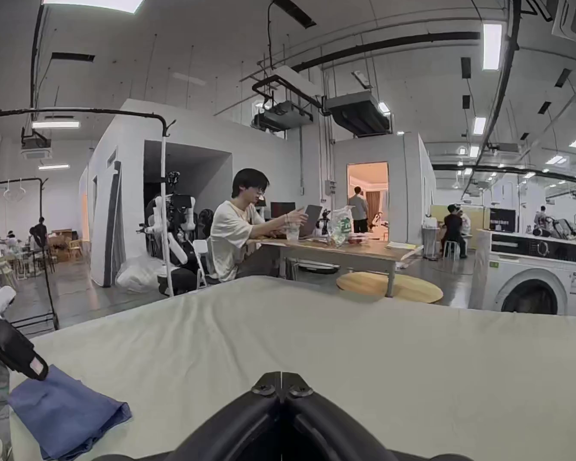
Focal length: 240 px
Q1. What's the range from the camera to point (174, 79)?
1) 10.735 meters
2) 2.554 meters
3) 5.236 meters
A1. 3) 5.236 meters

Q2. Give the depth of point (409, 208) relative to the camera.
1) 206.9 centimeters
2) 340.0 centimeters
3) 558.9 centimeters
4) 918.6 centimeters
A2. 3) 558.9 centimeters

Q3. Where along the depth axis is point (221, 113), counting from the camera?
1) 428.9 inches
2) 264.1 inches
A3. 2) 264.1 inches

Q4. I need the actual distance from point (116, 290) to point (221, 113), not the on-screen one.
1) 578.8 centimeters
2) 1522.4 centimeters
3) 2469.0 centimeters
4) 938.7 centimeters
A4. 1) 578.8 centimeters

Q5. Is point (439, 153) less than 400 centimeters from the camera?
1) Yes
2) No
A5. 2) No

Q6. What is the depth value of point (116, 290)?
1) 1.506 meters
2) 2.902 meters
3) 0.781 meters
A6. 2) 2.902 meters

